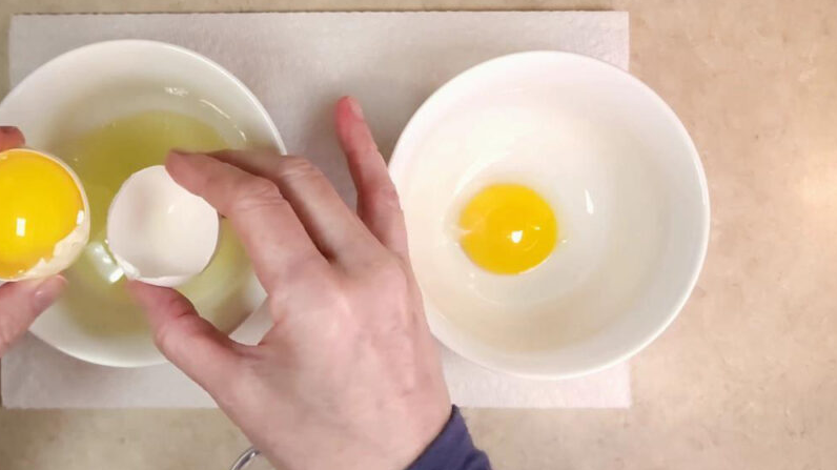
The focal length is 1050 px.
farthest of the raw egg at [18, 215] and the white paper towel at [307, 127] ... the white paper towel
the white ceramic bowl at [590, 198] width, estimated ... 13 centimetres
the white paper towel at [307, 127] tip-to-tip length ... 29 centimetres
